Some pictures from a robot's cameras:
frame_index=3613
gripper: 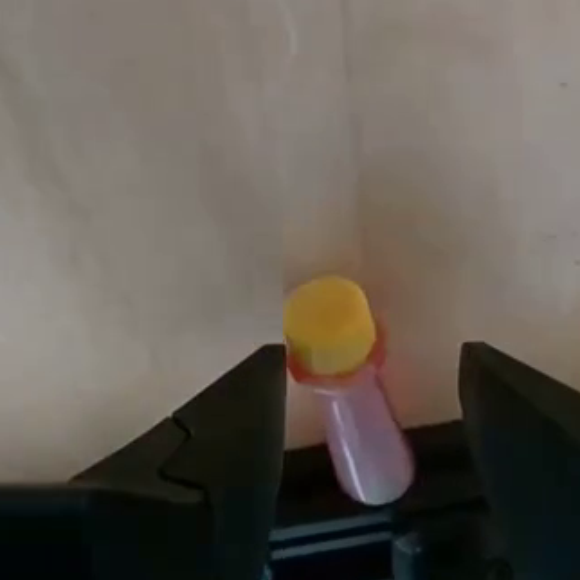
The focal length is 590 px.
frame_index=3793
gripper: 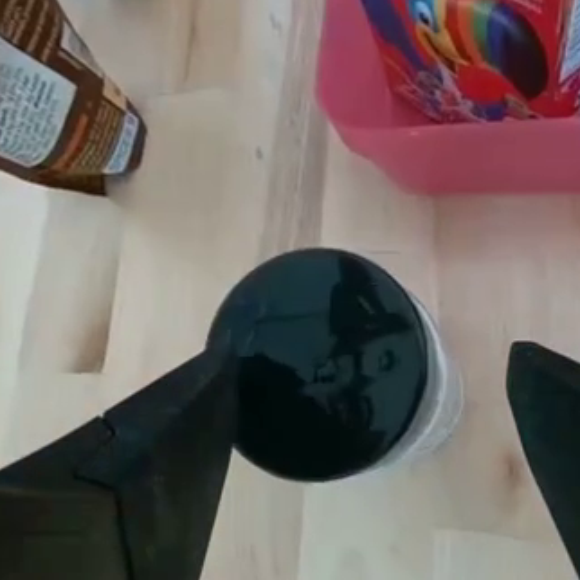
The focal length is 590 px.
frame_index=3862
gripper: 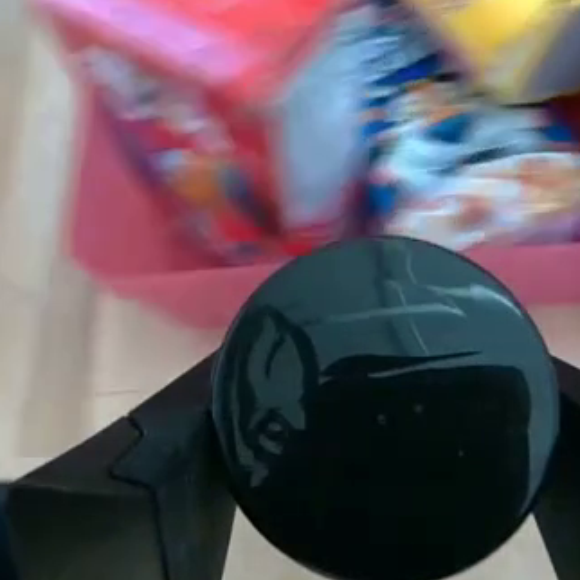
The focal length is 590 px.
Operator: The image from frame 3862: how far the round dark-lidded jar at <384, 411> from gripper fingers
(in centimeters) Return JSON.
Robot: {"result_cm": 3.7}
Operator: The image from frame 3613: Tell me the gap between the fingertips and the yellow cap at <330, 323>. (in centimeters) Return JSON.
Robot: {"result_cm": 1.1}
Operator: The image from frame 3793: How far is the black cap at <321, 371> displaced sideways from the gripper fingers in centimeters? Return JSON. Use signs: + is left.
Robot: {"left_cm": 0.9}
